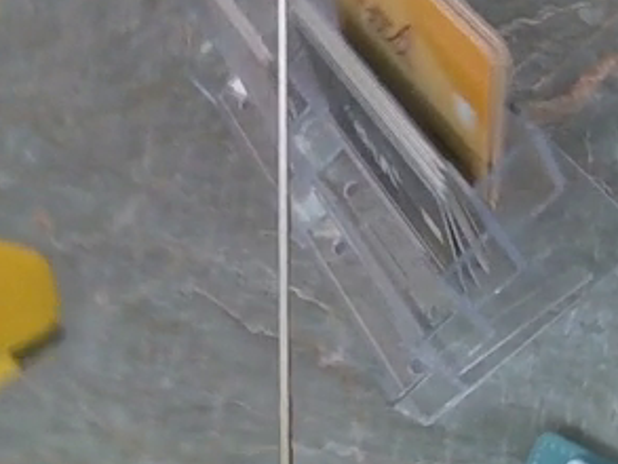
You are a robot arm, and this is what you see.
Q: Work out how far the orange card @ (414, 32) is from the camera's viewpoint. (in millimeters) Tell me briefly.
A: Measured from the camera, the orange card @ (414, 32) is 214 mm away.
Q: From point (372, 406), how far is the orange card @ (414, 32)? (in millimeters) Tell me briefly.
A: The vector from point (372, 406) to the orange card @ (414, 32) has a length of 153 mm.
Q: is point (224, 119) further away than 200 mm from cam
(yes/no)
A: yes
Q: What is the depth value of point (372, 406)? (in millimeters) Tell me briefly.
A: From the lens, point (372, 406) is about 312 mm away.
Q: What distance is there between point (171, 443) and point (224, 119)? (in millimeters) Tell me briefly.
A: In the real scene, point (171, 443) and point (224, 119) are separated by 155 mm, point to point.
